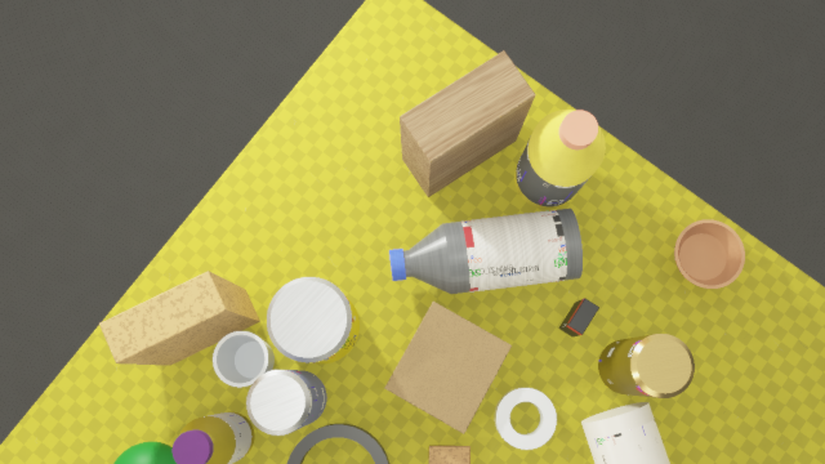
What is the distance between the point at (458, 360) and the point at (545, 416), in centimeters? 10 cm
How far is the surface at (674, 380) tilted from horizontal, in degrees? 0 degrees
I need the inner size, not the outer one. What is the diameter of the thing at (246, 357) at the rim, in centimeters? 4 cm
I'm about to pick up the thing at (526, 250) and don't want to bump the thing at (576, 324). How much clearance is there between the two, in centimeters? 2 cm
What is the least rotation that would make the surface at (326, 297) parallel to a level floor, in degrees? 0 degrees
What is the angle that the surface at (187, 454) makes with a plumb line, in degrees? 90 degrees
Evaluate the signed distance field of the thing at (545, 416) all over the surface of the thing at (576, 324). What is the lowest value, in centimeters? 6 cm
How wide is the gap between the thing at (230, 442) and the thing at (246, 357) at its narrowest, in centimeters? 3 cm
